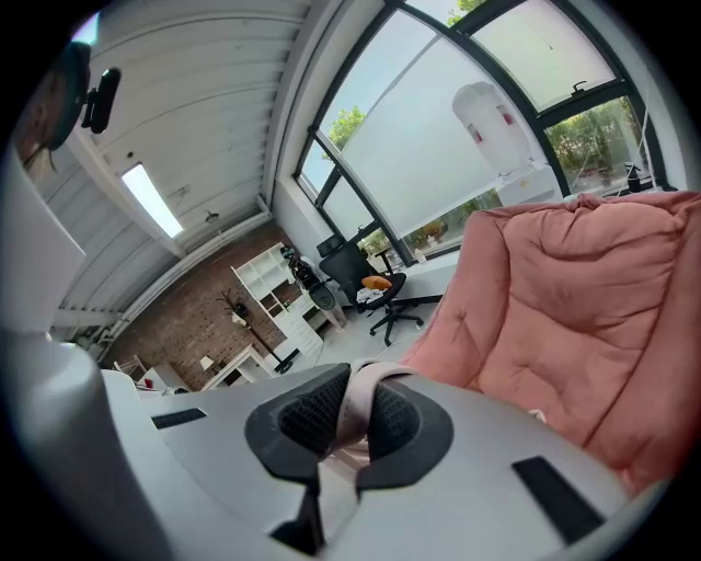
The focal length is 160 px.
- Of the spot at 256,356 and the spot at 362,283, which has the smaller depth?
- the spot at 362,283
- Please estimate how far the spot at 447,308 lies from the spot at 404,203. No need to be exact.
- around 5 feet
- What's the z-distance of the spot at 233,232 from the camera? No need to be exact.
- around 8 feet
- what depth is the spot at 386,201 at
No need to be exact.
- around 6 feet
